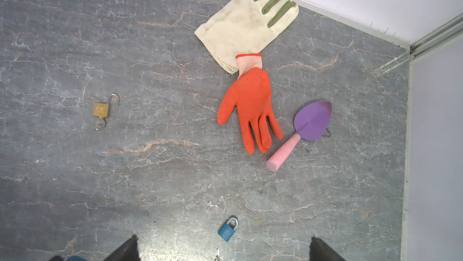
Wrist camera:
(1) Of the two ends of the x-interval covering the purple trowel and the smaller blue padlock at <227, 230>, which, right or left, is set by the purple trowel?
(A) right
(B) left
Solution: (A)
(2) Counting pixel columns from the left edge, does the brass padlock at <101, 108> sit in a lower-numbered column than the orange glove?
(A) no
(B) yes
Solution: (B)
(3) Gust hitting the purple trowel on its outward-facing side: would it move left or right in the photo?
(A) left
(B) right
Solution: (A)
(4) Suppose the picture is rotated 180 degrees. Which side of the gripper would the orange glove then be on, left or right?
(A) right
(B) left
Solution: (B)
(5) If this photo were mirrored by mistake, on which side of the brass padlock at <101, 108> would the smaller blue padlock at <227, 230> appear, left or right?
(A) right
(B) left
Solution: (B)
